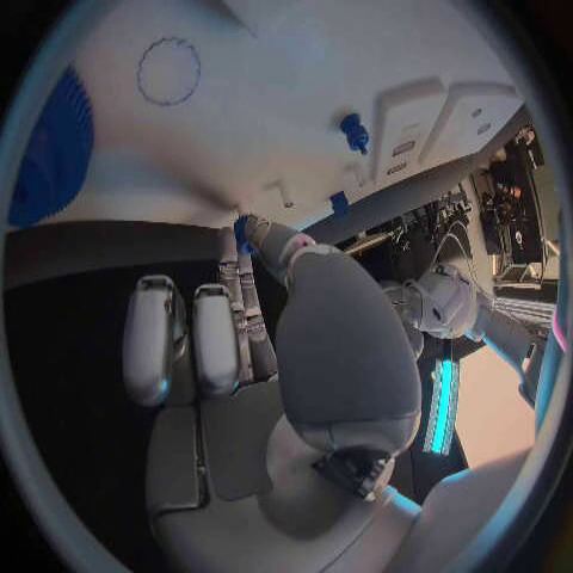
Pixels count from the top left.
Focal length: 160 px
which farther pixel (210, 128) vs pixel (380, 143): pixel (380, 143)
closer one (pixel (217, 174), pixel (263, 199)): pixel (217, 174)
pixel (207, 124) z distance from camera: 5.6 centimetres
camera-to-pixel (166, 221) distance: 10.6 centimetres
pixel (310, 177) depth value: 13.3 centimetres
